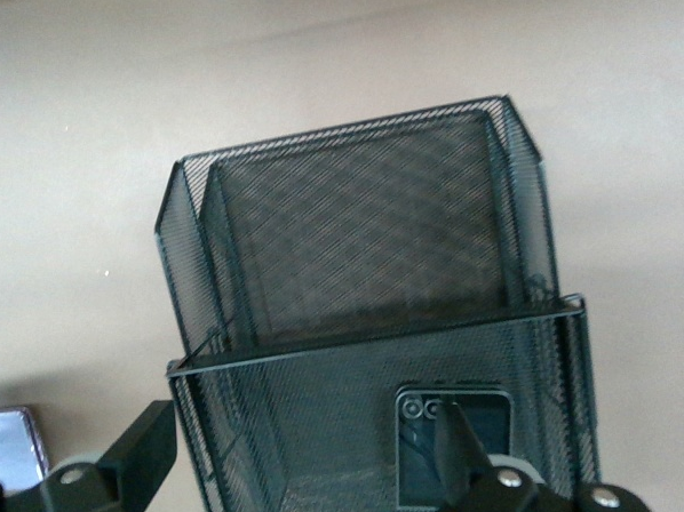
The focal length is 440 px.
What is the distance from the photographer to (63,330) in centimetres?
43.8

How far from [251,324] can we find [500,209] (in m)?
0.248

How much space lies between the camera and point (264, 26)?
0.377 m

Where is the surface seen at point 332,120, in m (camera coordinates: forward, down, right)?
(0.385, -0.118, -0.008)

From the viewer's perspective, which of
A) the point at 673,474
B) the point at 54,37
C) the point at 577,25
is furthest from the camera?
the point at 673,474

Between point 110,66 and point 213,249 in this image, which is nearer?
point 213,249

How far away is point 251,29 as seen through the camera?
378mm

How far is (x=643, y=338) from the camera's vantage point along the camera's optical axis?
399mm

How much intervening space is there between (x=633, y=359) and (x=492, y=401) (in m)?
0.217

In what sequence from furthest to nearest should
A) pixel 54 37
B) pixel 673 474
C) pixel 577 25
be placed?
pixel 673 474 > pixel 54 37 > pixel 577 25

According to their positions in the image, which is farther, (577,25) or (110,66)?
(110,66)

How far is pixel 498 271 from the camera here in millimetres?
396

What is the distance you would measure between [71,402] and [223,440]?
233mm

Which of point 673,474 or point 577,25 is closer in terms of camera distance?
point 577,25

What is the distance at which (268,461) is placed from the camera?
405 millimetres

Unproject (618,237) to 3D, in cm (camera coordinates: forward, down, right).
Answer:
(38.5, -1.6, 24.2)

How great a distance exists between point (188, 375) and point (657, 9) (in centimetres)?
45.1

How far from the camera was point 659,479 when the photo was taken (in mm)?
419

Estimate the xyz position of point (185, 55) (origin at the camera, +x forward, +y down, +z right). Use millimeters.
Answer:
(385, -177, -138)

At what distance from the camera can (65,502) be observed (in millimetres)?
97

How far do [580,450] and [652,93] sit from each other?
0.292m

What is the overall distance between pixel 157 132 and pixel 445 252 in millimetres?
283

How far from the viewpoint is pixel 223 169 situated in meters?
0.396
